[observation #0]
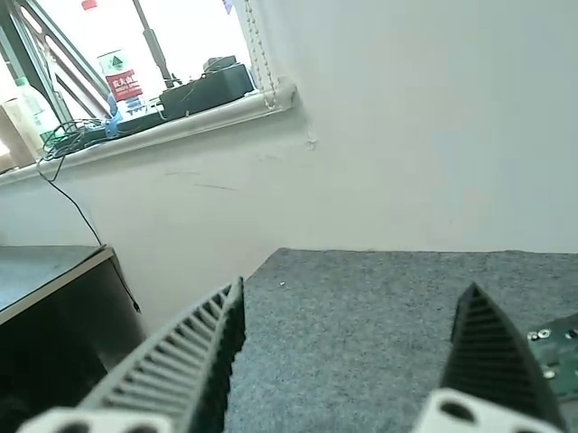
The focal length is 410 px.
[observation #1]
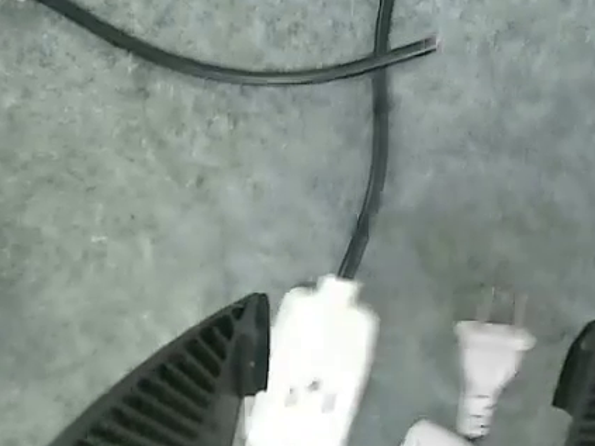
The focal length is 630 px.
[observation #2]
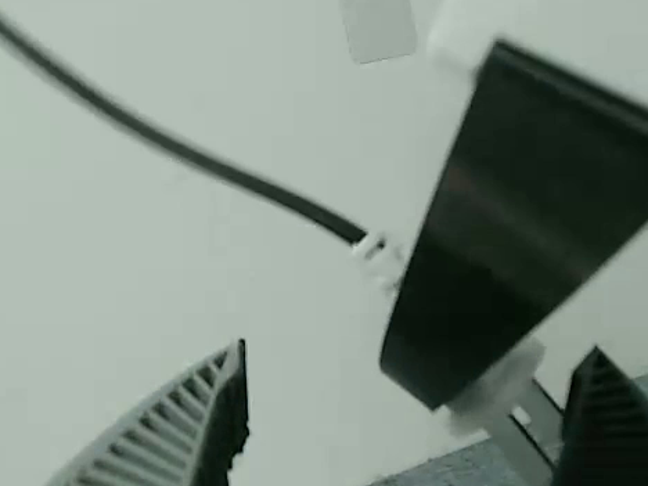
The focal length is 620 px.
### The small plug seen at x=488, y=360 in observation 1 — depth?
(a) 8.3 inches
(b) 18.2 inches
a

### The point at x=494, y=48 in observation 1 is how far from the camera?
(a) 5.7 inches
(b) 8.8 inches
b

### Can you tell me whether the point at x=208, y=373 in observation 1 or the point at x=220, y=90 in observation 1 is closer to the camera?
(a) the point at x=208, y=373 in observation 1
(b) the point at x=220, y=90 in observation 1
a

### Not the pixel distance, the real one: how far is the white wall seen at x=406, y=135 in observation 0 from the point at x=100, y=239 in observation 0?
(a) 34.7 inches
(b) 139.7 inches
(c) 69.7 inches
a

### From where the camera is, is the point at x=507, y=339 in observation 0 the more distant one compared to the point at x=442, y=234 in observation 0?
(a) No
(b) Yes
a

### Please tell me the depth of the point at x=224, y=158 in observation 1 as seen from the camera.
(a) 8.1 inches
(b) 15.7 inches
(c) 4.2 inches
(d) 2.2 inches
a

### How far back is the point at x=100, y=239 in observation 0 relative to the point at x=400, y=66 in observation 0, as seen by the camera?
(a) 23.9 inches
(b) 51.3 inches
a

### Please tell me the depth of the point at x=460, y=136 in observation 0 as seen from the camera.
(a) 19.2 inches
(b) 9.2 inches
a

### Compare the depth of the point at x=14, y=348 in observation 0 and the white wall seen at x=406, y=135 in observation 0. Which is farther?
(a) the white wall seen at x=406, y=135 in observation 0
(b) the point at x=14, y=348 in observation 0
b

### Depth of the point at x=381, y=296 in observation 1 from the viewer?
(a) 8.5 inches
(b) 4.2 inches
a

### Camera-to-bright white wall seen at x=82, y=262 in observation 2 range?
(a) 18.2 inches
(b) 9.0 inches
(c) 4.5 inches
a

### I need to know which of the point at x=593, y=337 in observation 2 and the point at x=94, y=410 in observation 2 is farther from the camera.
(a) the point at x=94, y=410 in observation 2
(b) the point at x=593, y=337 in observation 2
b

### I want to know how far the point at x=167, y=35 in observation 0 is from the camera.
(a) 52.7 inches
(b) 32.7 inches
b

